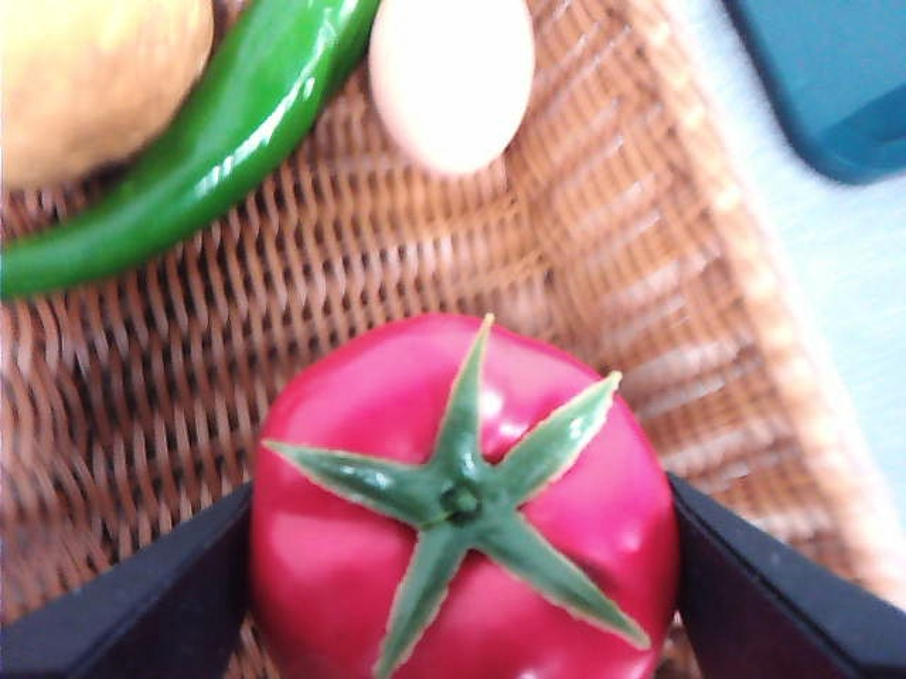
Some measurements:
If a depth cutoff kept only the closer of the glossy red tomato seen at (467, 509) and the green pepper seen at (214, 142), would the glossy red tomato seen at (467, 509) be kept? Yes.
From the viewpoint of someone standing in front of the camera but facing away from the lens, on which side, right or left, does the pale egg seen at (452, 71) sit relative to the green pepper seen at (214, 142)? Right.
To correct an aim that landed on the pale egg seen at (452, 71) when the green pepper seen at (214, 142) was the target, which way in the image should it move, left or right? Left.
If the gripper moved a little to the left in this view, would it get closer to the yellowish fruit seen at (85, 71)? Yes.
